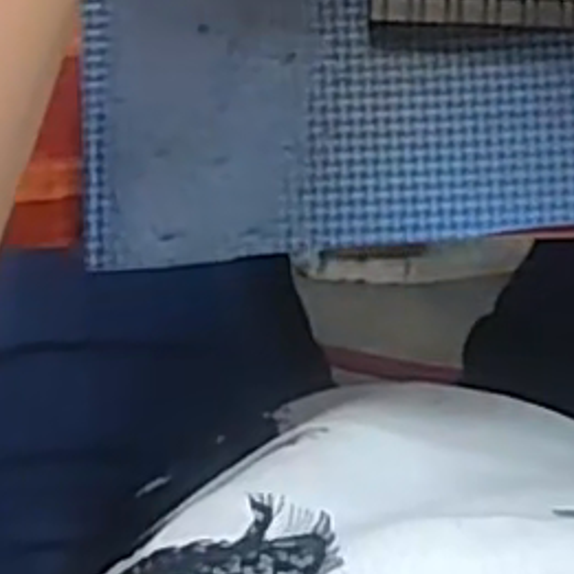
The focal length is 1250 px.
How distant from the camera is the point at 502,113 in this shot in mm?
390

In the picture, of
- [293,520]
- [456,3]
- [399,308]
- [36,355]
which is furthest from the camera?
[399,308]

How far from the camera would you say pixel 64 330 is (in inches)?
22.27

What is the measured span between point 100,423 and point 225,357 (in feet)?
0.219

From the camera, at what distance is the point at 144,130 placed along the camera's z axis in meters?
0.385

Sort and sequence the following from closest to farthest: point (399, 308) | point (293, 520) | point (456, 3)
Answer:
point (293, 520), point (456, 3), point (399, 308)

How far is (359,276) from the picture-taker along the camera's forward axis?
3.844 ft

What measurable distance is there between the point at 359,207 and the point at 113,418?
0.231 m

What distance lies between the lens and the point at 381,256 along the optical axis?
117.8 cm

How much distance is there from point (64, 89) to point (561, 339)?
31.7 cm

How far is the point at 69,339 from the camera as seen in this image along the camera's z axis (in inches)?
22.36

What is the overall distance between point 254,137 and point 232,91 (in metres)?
0.016

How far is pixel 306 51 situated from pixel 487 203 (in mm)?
74

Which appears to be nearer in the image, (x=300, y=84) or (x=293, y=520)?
(x=293, y=520)

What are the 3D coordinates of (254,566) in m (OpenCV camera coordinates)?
(-0.007, 0.061, 0.278)

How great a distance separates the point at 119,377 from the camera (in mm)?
580

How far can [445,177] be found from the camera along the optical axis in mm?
394

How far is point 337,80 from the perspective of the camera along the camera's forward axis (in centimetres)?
38.5

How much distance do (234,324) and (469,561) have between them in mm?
319

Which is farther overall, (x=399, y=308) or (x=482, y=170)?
(x=399, y=308)

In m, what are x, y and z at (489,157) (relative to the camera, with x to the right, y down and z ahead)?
(0.064, -0.041, 0.393)

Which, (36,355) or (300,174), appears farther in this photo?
(36,355)

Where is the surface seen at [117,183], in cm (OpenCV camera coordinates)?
(-5.3, -3.2, 38.5)
